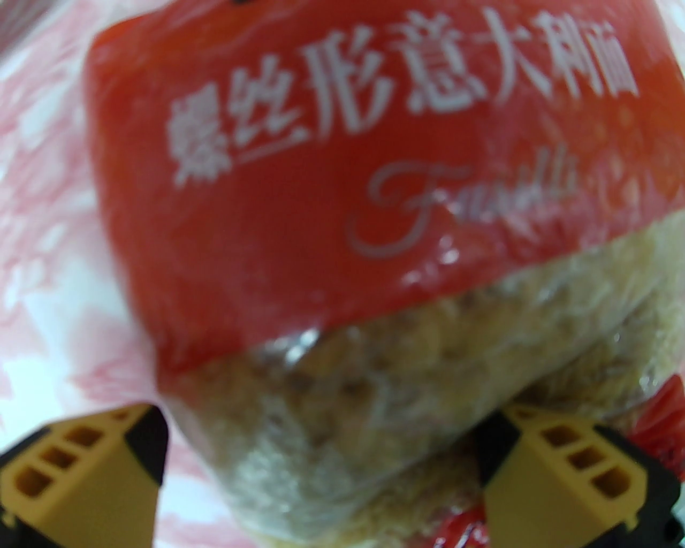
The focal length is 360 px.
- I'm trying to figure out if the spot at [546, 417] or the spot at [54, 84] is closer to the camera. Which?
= spot at [546, 417]
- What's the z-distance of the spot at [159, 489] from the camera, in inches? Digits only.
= 3.2
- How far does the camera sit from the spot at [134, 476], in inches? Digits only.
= 2.7
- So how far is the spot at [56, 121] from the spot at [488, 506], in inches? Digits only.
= 8.2
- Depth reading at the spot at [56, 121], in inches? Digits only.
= 4.3
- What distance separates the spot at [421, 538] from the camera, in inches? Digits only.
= 3.1
